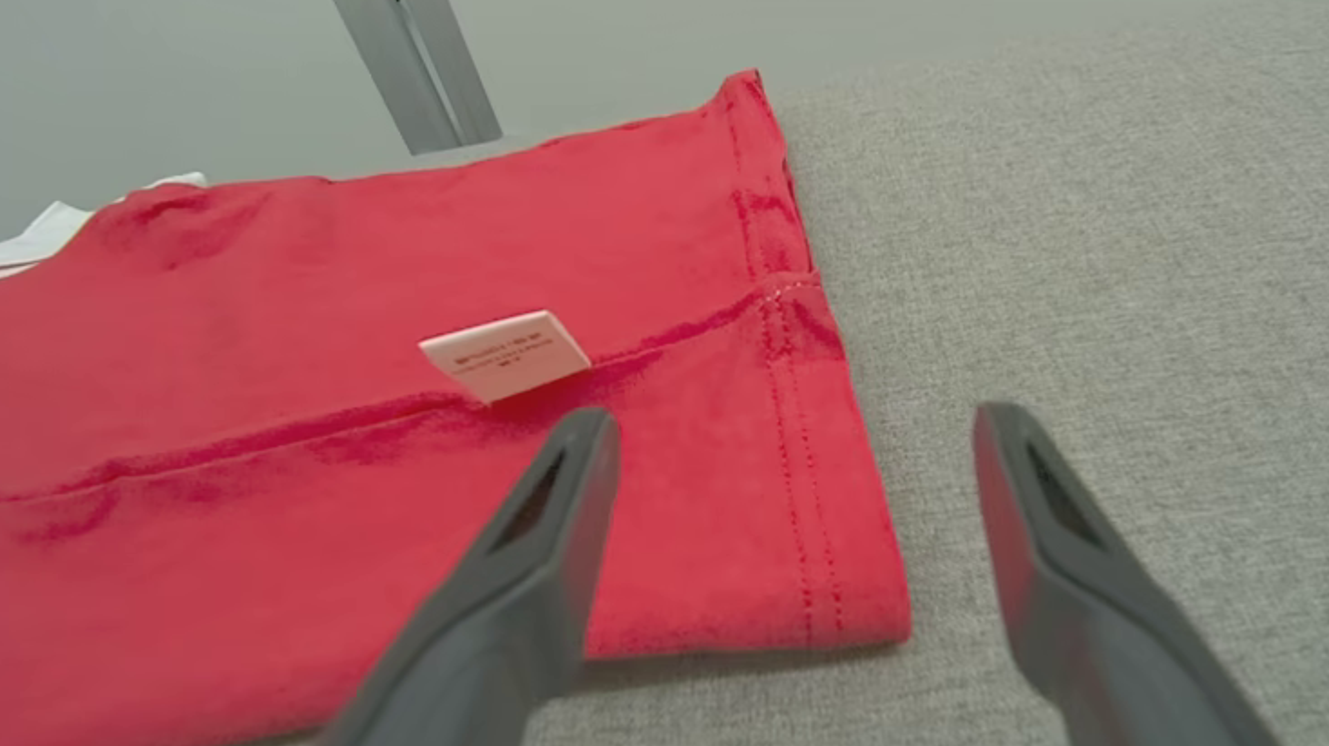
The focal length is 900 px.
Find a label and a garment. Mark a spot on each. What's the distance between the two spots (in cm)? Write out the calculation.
Label: pixel (504, 355), depth: about 19.3 cm
Garment: pixel (236, 435), depth: about 21.9 cm
Offset in the image plane: about 7.7 cm
Depth offset = 21.9 - 19.3 = 2.6 cm
Distance = sqrt(offset in the image plane^2 + depth offset^2) = sqrt(7.7^2 + 2.6^2) = 8.1 cm
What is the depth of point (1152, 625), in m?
0.076
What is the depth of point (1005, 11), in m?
0.651
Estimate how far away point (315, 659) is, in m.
0.168
